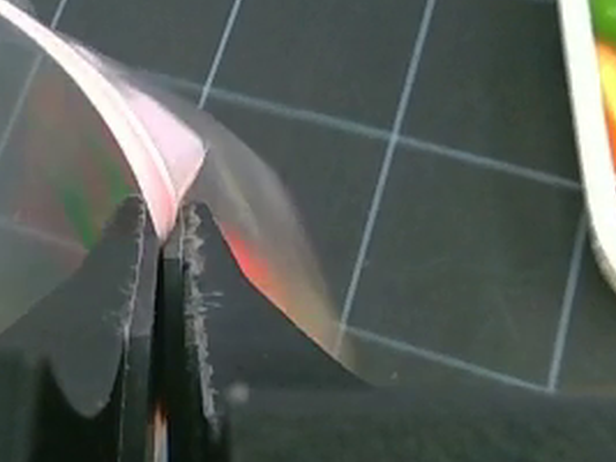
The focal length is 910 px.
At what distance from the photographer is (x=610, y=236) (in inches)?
15.80

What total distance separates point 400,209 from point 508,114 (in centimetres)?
8.1

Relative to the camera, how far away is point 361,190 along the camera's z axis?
1.630 ft

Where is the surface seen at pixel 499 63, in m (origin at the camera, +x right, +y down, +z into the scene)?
(0.106, -0.094, 0.516)

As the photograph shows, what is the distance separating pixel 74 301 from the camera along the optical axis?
0.095 m

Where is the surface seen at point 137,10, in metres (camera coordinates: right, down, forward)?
(-0.102, -0.132, 0.525)

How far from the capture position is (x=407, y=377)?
1.550 ft

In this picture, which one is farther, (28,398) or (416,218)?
(416,218)

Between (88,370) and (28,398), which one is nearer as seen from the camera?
(28,398)

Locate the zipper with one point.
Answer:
(132, 114)

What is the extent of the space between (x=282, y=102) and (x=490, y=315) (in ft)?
0.514

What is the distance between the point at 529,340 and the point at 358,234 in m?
0.098

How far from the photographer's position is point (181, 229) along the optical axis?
4.89 inches

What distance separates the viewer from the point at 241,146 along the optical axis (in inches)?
19.64

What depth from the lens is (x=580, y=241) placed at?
1.610 ft

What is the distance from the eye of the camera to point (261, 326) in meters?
0.091

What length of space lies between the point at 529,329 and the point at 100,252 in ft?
1.293
